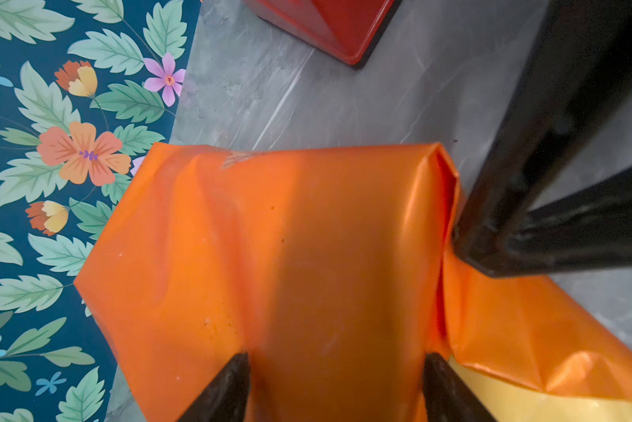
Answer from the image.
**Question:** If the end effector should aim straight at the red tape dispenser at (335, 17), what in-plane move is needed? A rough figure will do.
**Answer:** 0 mm to the left and 116 mm up

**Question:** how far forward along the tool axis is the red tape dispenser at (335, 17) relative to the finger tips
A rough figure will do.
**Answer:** 115 mm

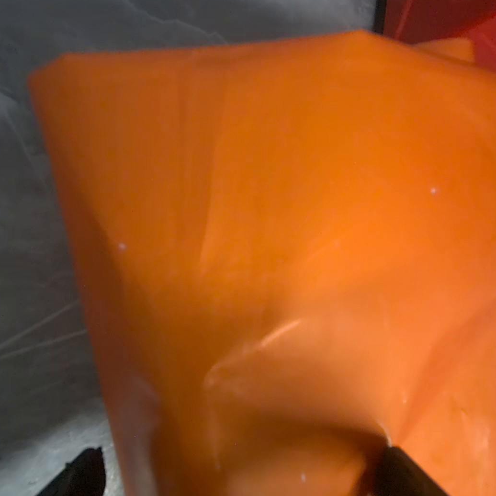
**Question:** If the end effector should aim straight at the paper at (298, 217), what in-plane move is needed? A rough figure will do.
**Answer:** 12 mm to the right and 70 mm up

